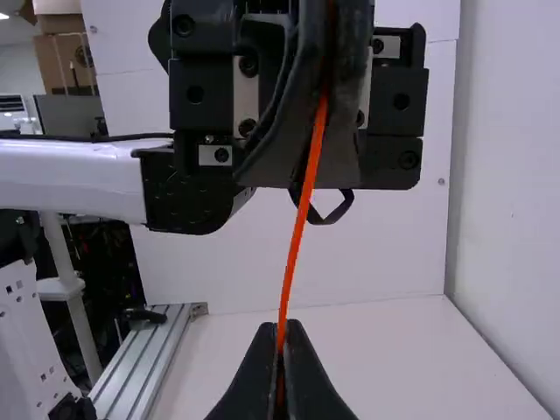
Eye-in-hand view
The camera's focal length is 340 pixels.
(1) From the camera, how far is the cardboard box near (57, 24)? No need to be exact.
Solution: The cardboard box near (57, 24) appears at a camera distance of 230 cm.
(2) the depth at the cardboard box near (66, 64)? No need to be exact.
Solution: In this image, the depth of the cardboard box near (66, 64) is roughly 235 cm.
